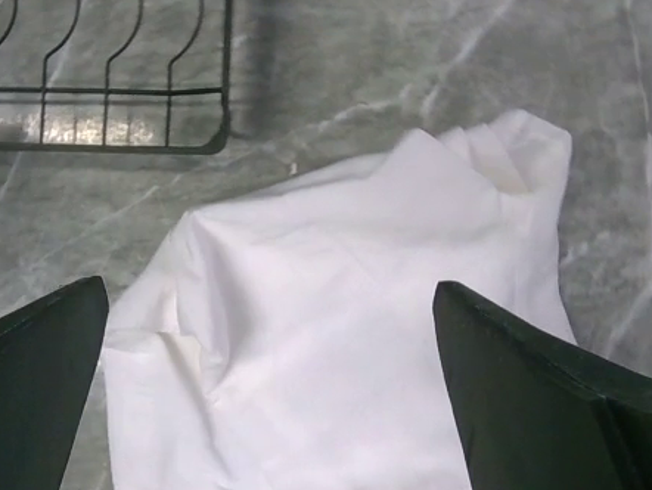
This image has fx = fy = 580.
**For my depth test, please say which of point x=286, y=95 and point x=455, y=304 is the farther object.**
Point x=286, y=95.

**Distance from camera: which is greater, point x=148, y=171 or point x=608, y=396?**
Point x=148, y=171.

**Please determine how far apart point x=148, y=171 and point x=286, y=95 are.**
96 mm.

**Does point x=208, y=40 sit beyond the 600 mm mark from the camera?**
No.

**Give the depth of point x=118, y=247 relative to the camera.**
346 mm.

**What distance is point x=272, y=83 from the camera at?**
346 mm.

